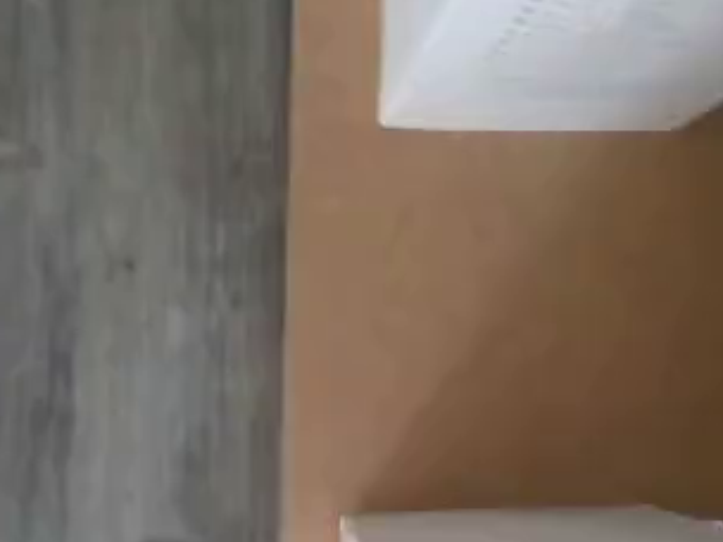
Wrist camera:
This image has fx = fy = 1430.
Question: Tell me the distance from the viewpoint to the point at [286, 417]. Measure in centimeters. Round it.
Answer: 30 cm

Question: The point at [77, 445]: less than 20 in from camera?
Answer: yes

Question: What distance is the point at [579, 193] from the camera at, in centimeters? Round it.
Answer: 31 cm

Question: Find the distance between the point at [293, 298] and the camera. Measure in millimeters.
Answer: 305 mm

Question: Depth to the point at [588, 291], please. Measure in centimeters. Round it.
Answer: 31 cm

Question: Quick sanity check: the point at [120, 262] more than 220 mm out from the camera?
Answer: yes

